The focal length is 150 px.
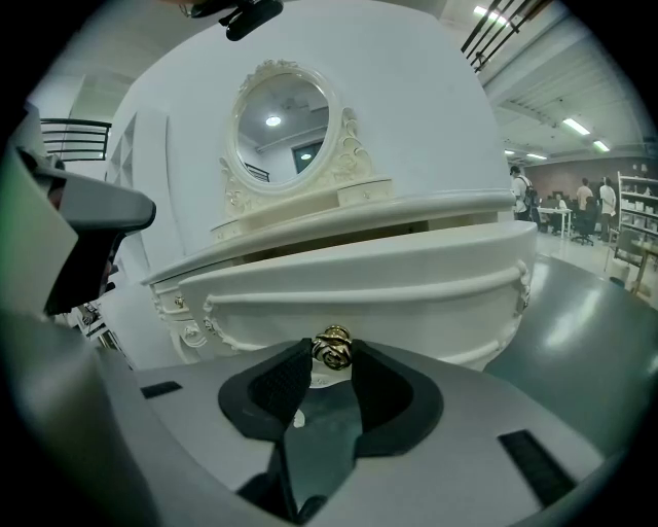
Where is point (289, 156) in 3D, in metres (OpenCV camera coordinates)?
(-0.182, -0.446, 0.558)

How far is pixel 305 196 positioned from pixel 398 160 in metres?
0.379

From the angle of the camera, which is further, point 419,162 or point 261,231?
point 419,162

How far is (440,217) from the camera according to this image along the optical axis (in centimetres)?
15.6

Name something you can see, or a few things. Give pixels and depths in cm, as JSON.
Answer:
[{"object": "rose-shaped gold knob", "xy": [333, 349], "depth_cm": 9.7}]

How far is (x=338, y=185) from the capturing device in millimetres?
426

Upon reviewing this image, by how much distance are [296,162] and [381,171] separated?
1.125ft

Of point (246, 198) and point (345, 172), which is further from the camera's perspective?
point (246, 198)

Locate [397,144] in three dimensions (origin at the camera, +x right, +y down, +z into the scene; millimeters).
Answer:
(243, -453, 477)

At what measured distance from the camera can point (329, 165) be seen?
20.01 inches

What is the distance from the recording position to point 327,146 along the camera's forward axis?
1.586 feet

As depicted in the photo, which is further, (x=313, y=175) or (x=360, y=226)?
(x=313, y=175)

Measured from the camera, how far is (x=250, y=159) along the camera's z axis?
56.9cm

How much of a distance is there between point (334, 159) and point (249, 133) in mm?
448

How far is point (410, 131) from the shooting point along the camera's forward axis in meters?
0.454

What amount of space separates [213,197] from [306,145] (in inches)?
20.44

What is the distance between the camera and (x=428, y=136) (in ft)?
1.473

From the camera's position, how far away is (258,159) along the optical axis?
0.569m
